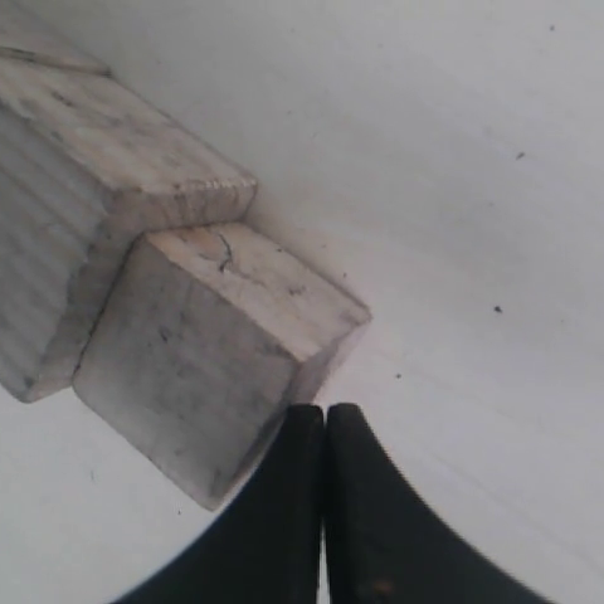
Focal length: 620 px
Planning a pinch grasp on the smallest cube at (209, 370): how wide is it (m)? about 0.039 m
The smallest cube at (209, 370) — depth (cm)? about 11.0 cm
